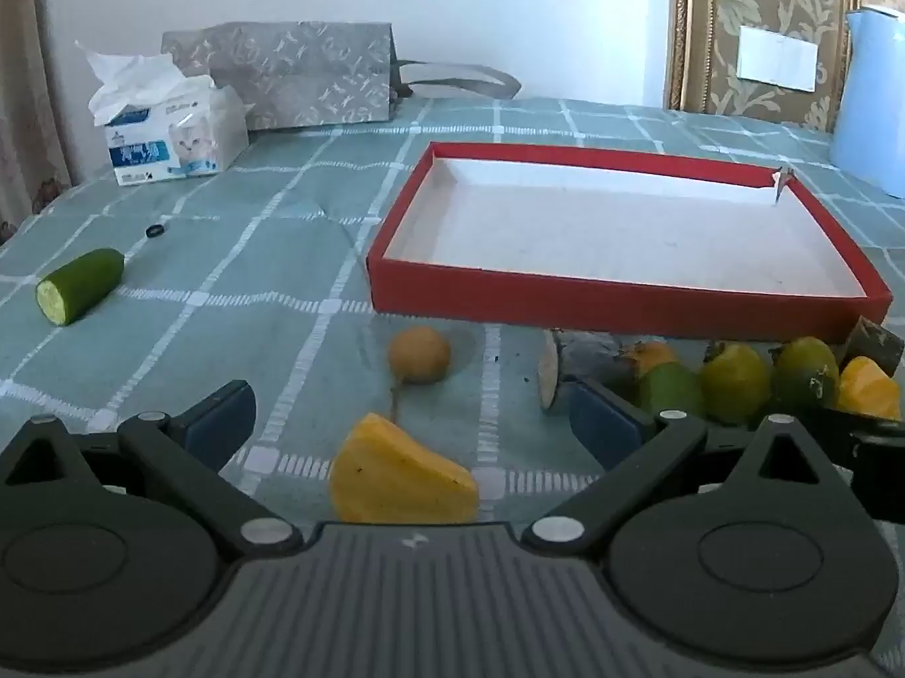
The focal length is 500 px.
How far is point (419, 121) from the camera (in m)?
0.57
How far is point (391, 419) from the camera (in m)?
0.20
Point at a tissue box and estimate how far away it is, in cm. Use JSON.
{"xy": [194, 134], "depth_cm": 43.9}
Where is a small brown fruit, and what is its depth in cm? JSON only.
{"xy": [419, 355], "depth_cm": 21.5}
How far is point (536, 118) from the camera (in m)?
0.57
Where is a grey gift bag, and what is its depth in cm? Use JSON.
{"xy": [302, 73], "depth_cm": 54.0}
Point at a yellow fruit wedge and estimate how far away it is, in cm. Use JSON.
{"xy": [386, 478], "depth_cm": 14.9}
